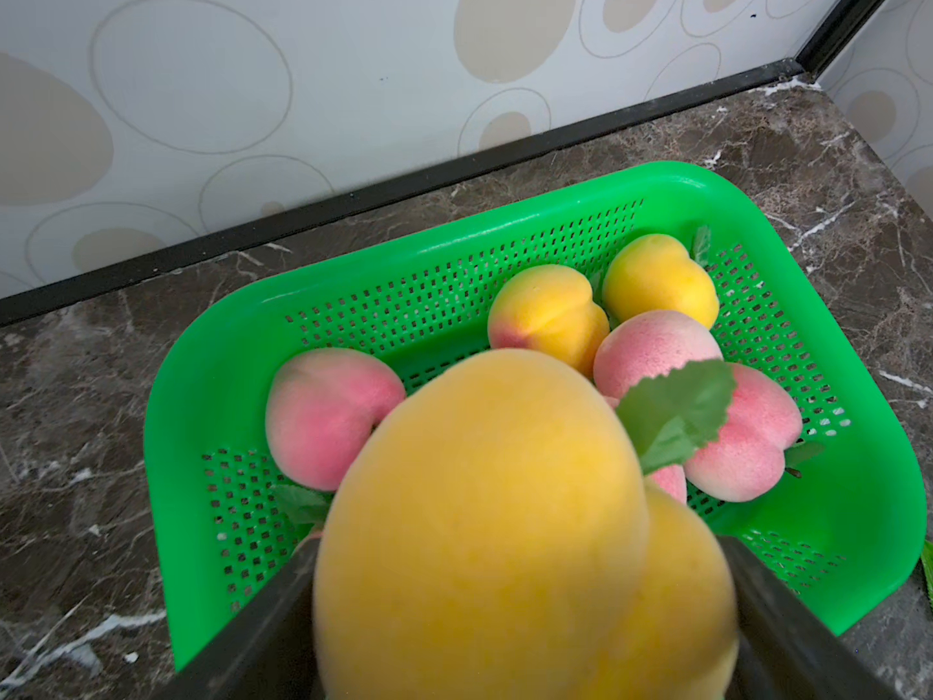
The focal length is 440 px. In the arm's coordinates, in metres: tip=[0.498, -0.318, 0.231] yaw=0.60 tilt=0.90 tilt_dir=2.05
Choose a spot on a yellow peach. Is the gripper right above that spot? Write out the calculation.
Yellow peach: pixel (482, 495)
Going straight down, the gripper lands at: (521, 556)
Gap right in the image ≈ -0.012 m
Gap up in the image ≈ 0.009 m
Image right, in the arm's axes = (cos(yaw), sin(yaw)) = (cos(0.60), sin(0.60)) = (0.825, 0.565)
Image up, in the arm's axes = (-sin(yaw), cos(yaw)) = (-0.565, 0.825)
Move = gap right × image right + gap up × image up = -0.012 × (0.825, 0.565) + 0.009 × (-0.565, 0.825) = (-0.015, 0.001) m
New position = tip + move = (0.498, -0.318) + (-0.015, 0.001) = (0.483, -0.317) m
Distance to move = √((-0.015)² + 0.001²) = 0.015 m
Lined up (within 0.02 m)? 0.015 < 0.02, so yes
